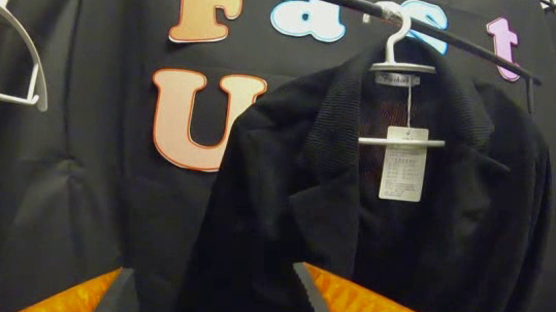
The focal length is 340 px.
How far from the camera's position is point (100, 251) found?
0.921 m

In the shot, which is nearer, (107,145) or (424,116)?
(424,116)

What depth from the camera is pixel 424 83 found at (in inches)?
14.08

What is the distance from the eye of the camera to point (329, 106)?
354 mm

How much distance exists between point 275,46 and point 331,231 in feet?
2.435

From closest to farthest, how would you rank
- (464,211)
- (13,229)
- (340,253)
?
(464,211) → (340,253) → (13,229)

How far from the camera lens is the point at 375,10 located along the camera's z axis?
363 millimetres

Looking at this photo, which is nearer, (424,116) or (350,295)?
(350,295)

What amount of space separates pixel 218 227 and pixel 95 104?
2.468 feet

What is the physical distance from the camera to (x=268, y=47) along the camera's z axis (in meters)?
0.921

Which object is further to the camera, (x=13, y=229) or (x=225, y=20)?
(x=225, y=20)

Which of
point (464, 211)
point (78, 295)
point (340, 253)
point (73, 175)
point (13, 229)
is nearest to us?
point (78, 295)

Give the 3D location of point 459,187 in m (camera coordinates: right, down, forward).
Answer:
(0.177, 0.039, 0.284)

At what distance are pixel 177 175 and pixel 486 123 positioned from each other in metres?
0.827

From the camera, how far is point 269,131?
1.265 feet

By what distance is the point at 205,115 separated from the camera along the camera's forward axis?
918 mm

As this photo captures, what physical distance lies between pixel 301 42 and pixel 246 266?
0.780m

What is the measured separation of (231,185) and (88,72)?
0.798 m

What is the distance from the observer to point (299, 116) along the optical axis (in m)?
0.383

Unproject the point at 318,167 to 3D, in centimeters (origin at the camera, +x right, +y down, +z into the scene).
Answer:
(4.3, 1.4, 34.7)

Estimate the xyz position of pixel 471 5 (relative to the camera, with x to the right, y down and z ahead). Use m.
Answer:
(0.794, -0.610, 0.994)

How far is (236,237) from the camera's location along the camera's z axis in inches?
14.56

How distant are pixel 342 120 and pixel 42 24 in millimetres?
925
